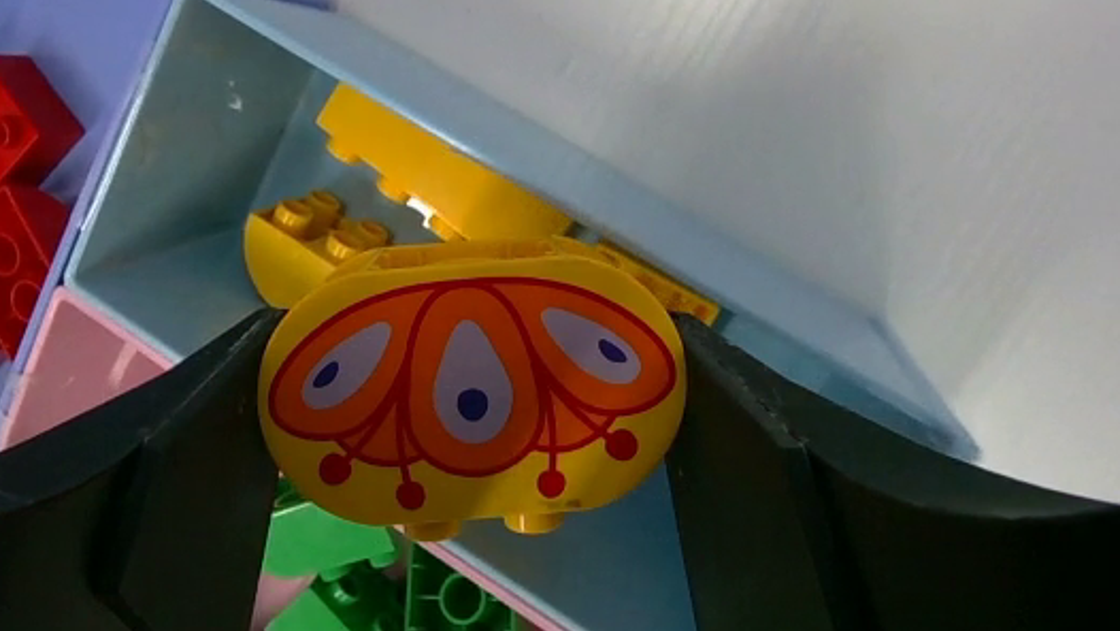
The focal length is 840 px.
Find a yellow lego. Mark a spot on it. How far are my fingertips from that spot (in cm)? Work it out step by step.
Where the fingertips would meet: pixel (471, 331), depth: about 14.9 cm
Yellow lego: pixel (452, 382), depth: about 11.8 cm
Forward = object depth - fingertip depth = 11.8 - 14.9 = -3.1 cm
Right of the fingertips: about -0.3 cm
Down from the fingertips: about 0.3 cm
Straight-line distance = sqrt(forward^2 + right^2 + down^2) = sqrt((-3.1)^2 + (-0.3)^2 + 0.3^2) = 3.1 cm
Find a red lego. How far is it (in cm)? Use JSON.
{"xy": [3, 126], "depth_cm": 24.1}
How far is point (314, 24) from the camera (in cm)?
18.9
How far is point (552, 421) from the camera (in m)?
0.118
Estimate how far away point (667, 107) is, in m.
0.211
